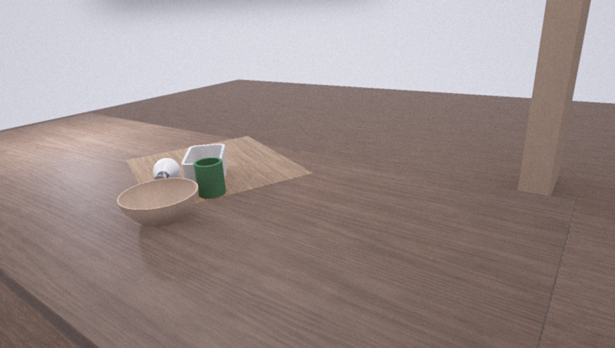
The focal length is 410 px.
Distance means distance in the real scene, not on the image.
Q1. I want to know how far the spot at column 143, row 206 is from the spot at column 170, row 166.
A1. about 13.4 centimeters

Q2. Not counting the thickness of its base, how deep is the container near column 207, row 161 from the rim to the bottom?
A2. about 6.6 centimeters

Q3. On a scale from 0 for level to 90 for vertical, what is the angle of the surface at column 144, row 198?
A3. about 56 deg

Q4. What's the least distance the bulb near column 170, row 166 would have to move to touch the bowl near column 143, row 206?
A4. about 5.0 centimeters

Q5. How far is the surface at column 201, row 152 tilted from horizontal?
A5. about 90 deg

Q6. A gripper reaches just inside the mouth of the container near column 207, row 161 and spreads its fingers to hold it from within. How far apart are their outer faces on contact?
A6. about 4.6 centimeters

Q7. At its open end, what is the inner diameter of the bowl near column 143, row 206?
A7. about 13.2 centimeters

